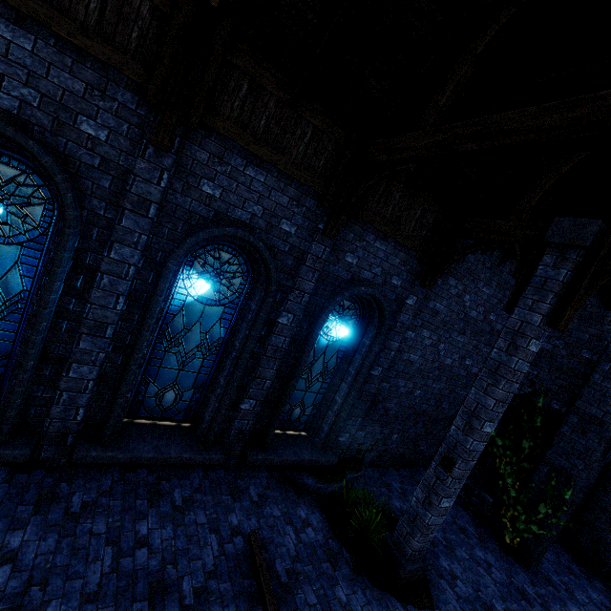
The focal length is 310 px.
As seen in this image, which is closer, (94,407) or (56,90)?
(56,90)

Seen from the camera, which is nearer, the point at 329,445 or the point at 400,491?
the point at 329,445

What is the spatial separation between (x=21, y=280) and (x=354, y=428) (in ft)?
24.1

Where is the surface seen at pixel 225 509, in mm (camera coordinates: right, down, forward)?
(-1460, 3732, 5594)

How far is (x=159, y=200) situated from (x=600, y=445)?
416 inches

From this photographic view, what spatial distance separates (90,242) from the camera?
4.26 m

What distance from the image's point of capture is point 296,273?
584cm

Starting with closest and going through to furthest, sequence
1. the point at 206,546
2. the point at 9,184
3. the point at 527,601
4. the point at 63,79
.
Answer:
the point at 63,79 < the point at 9,184 < the point at 206,546 < the point at 527,601

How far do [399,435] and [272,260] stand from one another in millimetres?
6780

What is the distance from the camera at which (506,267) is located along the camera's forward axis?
28.8 ft

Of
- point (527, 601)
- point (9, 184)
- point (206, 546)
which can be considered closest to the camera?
point (9, 184)

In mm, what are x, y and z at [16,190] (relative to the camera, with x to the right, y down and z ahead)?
(-3829, -1525, 4051)

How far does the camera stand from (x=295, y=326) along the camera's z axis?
6.13 meters

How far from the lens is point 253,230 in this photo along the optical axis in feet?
17.1

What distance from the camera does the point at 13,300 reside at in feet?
14.4

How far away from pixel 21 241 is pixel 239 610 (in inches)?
232

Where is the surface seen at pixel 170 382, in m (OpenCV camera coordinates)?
(-2.58, 1.47, 5.83)

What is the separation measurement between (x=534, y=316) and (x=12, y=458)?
8197 millimetres

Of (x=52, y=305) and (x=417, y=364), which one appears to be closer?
(x=52, y=305)

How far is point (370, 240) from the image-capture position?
6.37 metres

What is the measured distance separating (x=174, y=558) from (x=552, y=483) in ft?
28.3

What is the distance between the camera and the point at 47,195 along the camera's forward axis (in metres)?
4.20

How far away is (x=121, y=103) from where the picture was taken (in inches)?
155
